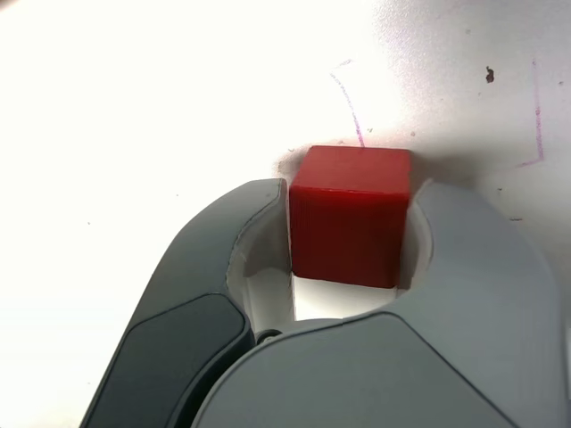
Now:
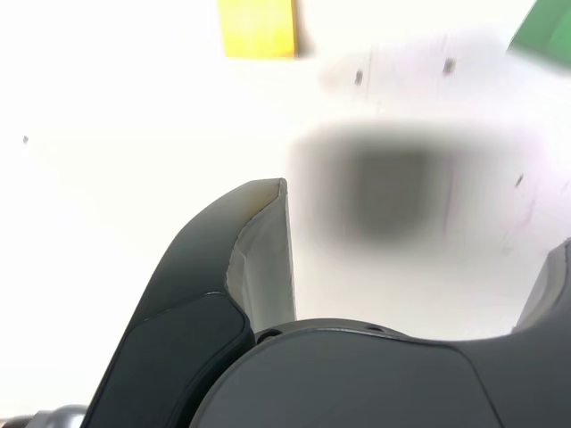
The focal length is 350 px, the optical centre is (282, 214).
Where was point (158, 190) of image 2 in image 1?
[14, 216]
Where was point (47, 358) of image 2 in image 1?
[37, 396]
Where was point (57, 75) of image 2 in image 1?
out of view
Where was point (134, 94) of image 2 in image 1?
out of view
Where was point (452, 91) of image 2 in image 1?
out of view
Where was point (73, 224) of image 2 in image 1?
out of view
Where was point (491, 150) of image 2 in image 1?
[401, 33]
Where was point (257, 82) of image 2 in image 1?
[17, 43]
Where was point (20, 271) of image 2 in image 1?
out of view
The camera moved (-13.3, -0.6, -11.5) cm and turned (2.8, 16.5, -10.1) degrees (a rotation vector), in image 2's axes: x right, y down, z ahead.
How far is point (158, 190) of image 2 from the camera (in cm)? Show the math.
Same point in image 1: (14, 216)
Lens distortion: small
Without the rotation = (14, 216) rotated by (-2.8, -16.5, 10.1) degrees = (-193, 163)
Disparity in x = -193 - 158 = -351 px
Pixels from centre = -193 - 282 = -475 px
Depth = (focal length × move right - pixels from centre × move ahead) / disparity = (350 × (-13.3) - (-475) × (-11.5)) / (-351) = (-4655 - 5462.5) / (-351) = -10117.5 / (-351) = 28.8 cm
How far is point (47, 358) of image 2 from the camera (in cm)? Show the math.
Same point in image 1: (37, 396)
Lens distortion: small
Without the rotation = (37, 396) rotated by (-2.8, -16.5, 10.1) degrees = (-217, 411)
Disparity in x = -217 - 47 = -264 px
Pixels from centre = -217 - 282 = -499 px
Depth = (focal length × move right - pixels from centre × move ahead) / disparity = (350 × (-13.3) - (-499) × (-11.5)) / (-264) = (-4655 - 5738.5) / (-264) = -10393.5 / (-264) = 39.4 cm
